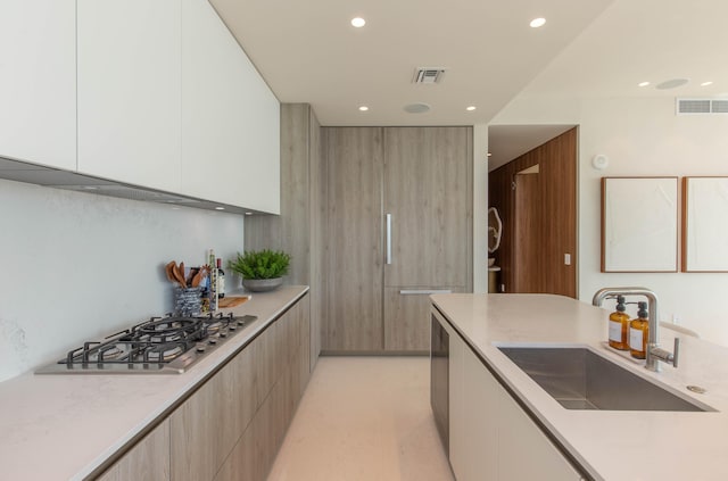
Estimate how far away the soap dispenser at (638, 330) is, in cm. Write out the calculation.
Edge pixels: (641, 301), (637, 359)
Physical span ~ 19.8 cm
Span in pixels = sqrt((641 - 637)**2 + (359 - 301)**2) = 58 px
Focal length ~ 340 px
Depth = focal length * physical span / span in pixels = 340 * 19.8 / 58 = 116.1 cm
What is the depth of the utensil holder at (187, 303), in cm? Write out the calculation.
Edge pixels: (187, 287), (187, 317)
Physical span ~ 15.7 cm
Span in pixels = 317 - 287 = 30 px
Depth = focal length * physical span / span in pixels = 340 * 15.7 / 30 = 177.9 cm
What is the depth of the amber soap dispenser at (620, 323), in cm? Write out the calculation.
Edge pixels: (620, 295), (618, 350)
Physical span ~ 20.2 cm
Span in pixels = sqrt((620 - 618)**2 + (350 - 295)**2) = 55 px
Depth = focal length * physical span / span in pixels = 340 * 20.2 / 55 = 124.9 cm
